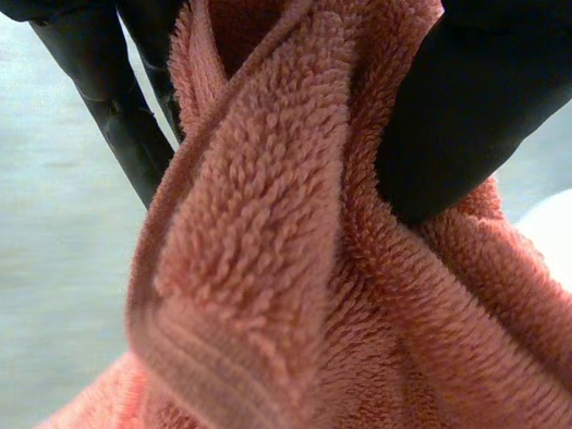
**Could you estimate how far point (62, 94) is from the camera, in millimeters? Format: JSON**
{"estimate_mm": 588}

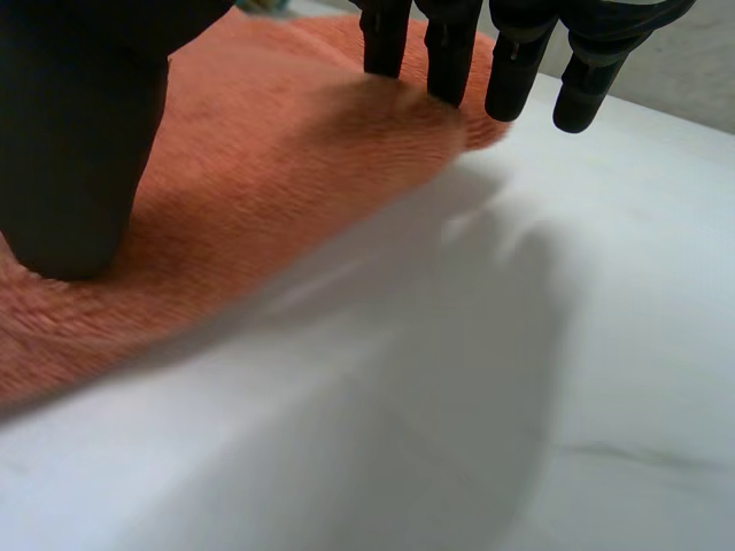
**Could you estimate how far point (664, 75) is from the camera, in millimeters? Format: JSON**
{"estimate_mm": 486}

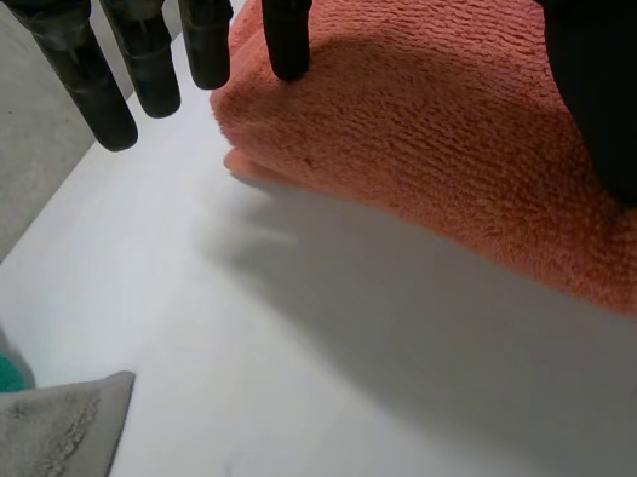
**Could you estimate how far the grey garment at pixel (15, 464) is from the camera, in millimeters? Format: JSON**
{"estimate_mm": 186}

